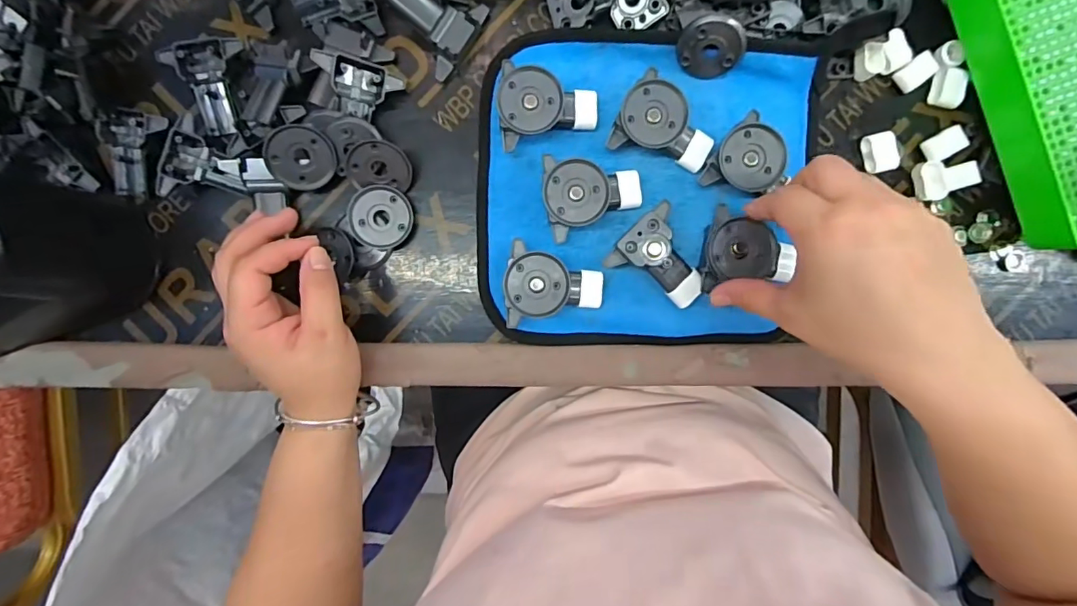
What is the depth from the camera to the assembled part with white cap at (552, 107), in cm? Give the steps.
Opposite edges: (494, 102), (598, 102)
True size across the view ~ 6.9 cm
Size in the image = 598 - 494 = 104 px
Focal length ~ 490 px
Distance = focal length * true size / size in the image = 490 * 6.9 / 104 = 32.5 cm
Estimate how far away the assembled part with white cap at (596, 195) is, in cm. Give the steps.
Opposite edges: (543, 199), (643, 199)
True size across the view ~ 6.7 cm
Size in the image = 643 - 543 = 100 px
Distance = focal length * true size / size in the image = 490 * 6.7 / 100 = 32.8 cm
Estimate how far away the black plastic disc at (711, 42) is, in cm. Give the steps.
Opposite edges: (676, 46), (746, 46)
True size across the view ~ 4.5 cm
Size in the image = 746 - 676 = 70 px
Distance = focal length * true size / size in the image = 490 * 4.5 / 70 = 31.5 cm
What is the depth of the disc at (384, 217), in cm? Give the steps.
Opposite edges: (346, 217), (414, 217)
True size across the view ~ 4.7 cm
Size in the image = 414 - 346 = 68 px
Distance = focal length * true size / size in the image = 490 * 4.7 / 68 = 33.9 cm
